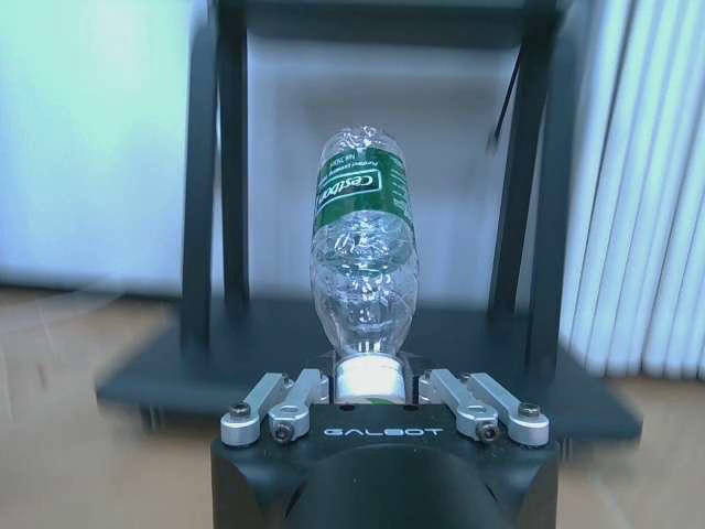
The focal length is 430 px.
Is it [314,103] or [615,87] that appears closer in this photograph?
[615,87]

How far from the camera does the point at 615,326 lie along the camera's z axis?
0.732m

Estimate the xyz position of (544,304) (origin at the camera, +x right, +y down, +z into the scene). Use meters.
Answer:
(0.251, 0.047, 0.547)

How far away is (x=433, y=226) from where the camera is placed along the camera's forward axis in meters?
0.857

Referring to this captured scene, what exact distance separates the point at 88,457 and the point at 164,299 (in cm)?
49.4

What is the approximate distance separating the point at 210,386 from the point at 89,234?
62.5 cm

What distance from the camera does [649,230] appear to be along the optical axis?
69.5cm

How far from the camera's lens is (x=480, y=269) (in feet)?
2.851

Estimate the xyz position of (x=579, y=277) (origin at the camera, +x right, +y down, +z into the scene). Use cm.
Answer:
(39.2, 1.5, 72.3)

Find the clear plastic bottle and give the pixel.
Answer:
(365,259)

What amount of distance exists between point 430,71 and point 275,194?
0.374 m

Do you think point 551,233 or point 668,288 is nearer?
point 551,233

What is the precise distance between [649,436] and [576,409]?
0.214 m

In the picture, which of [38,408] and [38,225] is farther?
[38,225]

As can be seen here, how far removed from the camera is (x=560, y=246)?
0.536m

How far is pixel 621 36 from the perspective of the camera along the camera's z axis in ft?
2.078

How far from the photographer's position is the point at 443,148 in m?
0.820

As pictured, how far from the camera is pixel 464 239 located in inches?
33.83
